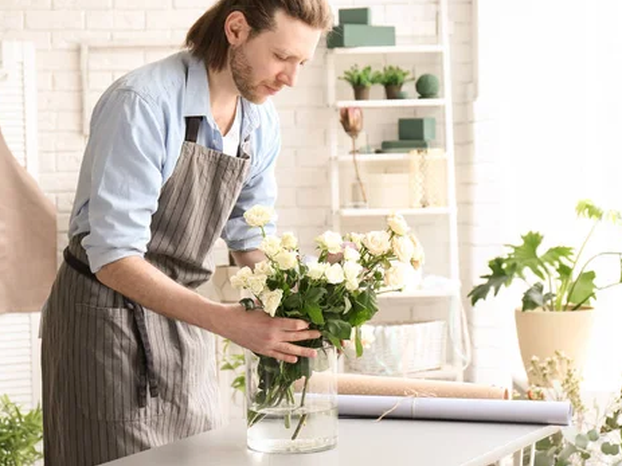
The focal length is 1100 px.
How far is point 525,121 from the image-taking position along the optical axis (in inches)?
192

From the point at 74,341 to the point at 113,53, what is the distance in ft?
8.94

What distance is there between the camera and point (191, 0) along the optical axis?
4.80 metres

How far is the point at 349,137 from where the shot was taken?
4885 millimetres

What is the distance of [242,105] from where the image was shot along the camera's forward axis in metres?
2.49

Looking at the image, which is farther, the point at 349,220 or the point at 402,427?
the point at 349,220

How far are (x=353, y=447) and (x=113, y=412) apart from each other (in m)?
0.55

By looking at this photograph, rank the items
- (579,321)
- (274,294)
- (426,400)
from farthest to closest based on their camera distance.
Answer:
1. (579,321)
2. (426,400)
3. (274,294)

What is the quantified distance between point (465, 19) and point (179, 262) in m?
2.84

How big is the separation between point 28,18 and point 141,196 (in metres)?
2.89

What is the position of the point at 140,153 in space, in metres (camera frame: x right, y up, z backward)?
(-0.34, 0.16, -2.15)

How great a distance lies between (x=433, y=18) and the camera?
4.87 metres

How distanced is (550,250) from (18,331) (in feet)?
7.11

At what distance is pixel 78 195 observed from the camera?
2.33m

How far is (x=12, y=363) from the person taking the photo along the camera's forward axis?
14.7ft

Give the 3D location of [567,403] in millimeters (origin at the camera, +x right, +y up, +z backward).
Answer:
(498, -332, -2151)

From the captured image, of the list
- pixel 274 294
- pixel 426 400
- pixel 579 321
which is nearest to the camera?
pixel 274 294

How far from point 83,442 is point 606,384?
2.56 metres

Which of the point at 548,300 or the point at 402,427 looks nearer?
the point at 402,427

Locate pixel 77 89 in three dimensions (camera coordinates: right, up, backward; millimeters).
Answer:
(-1026, 631, -4795)

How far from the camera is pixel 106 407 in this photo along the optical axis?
2248 mm

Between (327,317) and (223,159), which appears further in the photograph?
(223,159)

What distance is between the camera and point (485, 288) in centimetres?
439
